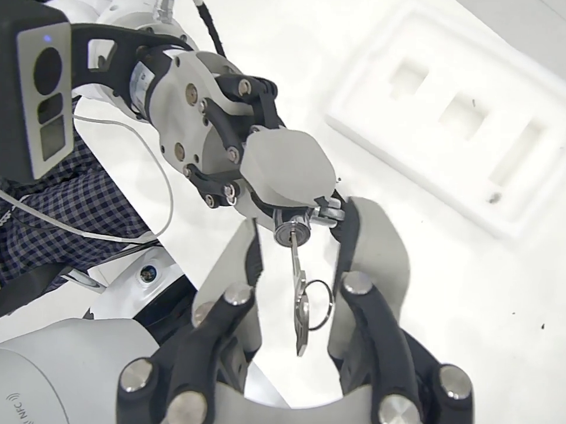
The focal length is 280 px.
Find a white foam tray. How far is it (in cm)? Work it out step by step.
Position in the image: (466, 121)
Edge pixels: (364, 48), (561, 180)
Apparent span = sqrt((561 - 364)^2 + (180 - 48)^2) = 237 px
Physical span: about 32.3 cm
Depth = focal length * physical span / apparent span = 280 * 32.3 / 237 = 38.2 cm
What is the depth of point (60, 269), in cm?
57.2
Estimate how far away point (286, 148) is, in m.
0.14
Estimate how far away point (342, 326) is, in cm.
8.2
